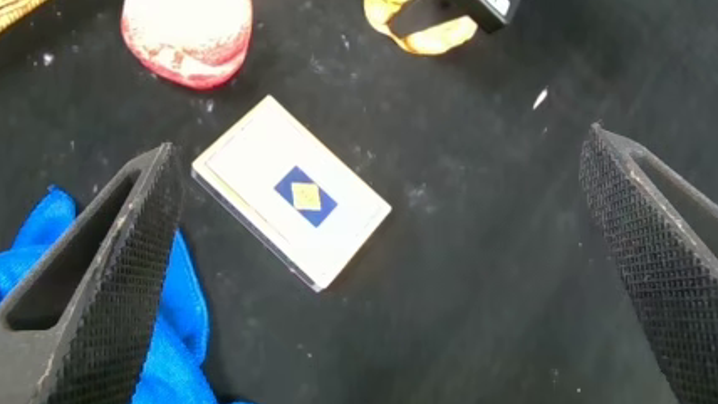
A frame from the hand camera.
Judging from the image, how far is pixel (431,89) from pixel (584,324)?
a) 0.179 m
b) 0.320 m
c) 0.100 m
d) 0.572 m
a) 0.179 m
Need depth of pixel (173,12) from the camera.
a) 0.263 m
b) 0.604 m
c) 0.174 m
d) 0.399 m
a) 0.263 m
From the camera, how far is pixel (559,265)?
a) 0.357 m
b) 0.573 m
a) 0.357 m
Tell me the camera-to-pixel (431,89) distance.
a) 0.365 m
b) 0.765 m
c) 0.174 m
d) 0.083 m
a) 0.365 m
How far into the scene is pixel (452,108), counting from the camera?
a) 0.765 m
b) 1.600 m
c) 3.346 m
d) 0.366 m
d) 0.366 m
